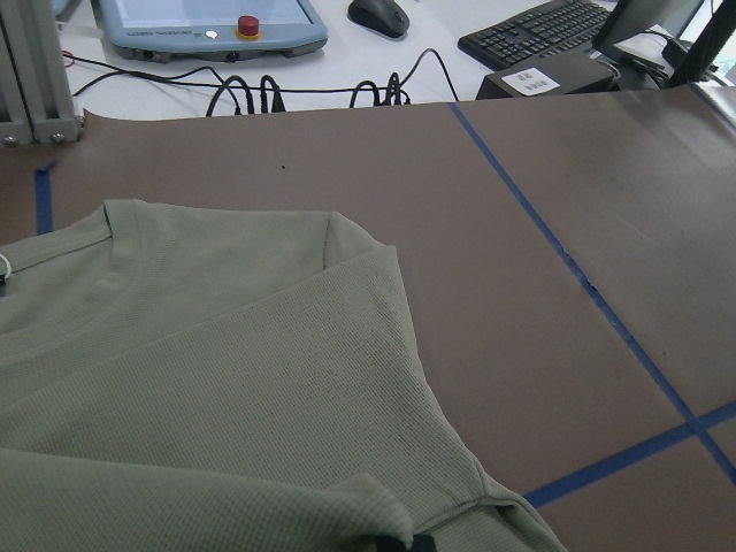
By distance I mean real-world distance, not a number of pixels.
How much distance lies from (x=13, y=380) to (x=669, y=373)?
0.45 metres

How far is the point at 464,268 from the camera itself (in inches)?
17.26

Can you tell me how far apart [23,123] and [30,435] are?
0.25 m

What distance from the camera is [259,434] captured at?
0.31 m

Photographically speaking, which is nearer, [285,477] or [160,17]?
[285,477]

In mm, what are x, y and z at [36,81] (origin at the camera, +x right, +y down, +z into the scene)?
(-240, -143, 383)

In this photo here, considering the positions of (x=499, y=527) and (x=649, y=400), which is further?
(x=649, y=400)

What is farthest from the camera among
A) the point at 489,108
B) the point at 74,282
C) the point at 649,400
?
the point at 489,108

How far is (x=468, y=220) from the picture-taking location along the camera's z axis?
1.563 feet

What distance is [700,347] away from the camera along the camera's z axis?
0.44m

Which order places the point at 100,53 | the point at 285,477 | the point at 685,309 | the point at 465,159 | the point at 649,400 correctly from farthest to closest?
1. the point at 100,53
2. the point at 465,159
3. the point at 685,309
4. the point at 649,400
5. the point at 285,477

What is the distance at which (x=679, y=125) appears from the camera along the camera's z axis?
0.68m

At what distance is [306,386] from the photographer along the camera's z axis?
33.8cm

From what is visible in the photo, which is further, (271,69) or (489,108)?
(271,69)

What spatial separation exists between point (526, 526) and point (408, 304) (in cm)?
16.8

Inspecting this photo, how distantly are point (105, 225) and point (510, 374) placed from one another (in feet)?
1.01

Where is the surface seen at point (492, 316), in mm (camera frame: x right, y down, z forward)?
(95, 29, 411)

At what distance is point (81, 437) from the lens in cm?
28.9

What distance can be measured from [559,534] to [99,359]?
0.29 meters

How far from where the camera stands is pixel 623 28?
69.9 centimetres

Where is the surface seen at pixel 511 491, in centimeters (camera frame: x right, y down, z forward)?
(8.2, 12.3, 30.9)

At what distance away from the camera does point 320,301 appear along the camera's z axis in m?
0.38

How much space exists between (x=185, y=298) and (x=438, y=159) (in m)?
0.28
